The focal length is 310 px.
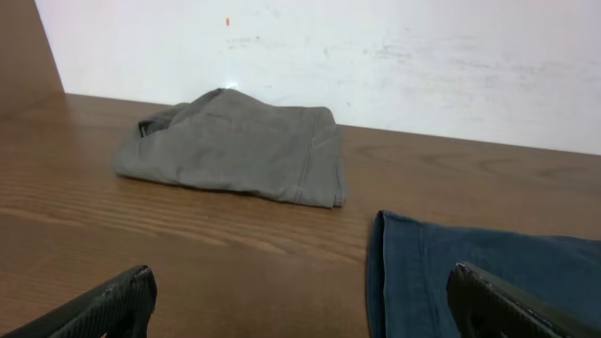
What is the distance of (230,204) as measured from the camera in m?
0.381

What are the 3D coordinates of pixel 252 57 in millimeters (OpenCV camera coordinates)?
(-84, -198, 553)

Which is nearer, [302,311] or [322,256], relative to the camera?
[302,311]

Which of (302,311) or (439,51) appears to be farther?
(439,51)

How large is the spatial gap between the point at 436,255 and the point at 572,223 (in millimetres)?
236

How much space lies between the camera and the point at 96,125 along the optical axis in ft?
1.734

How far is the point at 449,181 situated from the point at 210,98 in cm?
40.8

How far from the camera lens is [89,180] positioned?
15.74 inches

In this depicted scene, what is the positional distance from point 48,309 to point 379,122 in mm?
533

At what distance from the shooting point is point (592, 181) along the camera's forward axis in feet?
1.645

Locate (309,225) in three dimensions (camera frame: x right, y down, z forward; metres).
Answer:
(0.011, 0.065, 0.361)

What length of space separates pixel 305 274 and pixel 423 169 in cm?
28.3

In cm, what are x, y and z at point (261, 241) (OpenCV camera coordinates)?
(-4.1, 7.8, 33.4)

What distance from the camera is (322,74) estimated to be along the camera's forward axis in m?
0.557

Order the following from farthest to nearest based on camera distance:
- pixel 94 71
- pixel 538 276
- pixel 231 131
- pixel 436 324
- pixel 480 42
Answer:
pixel 94 71, pixel 480 42, pixel 231 131, pixel 538 276, pixel 436 324

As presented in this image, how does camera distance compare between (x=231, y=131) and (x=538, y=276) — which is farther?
(x=231, y=131)

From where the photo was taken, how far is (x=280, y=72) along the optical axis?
56.2 cm

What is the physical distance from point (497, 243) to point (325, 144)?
9.61 inches

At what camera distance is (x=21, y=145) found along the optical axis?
45.6cm

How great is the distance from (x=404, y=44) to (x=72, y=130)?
56.4cm

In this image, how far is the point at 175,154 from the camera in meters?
0.391

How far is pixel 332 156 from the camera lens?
0.437 meters

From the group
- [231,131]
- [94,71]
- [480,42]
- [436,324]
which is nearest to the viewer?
[436,324]
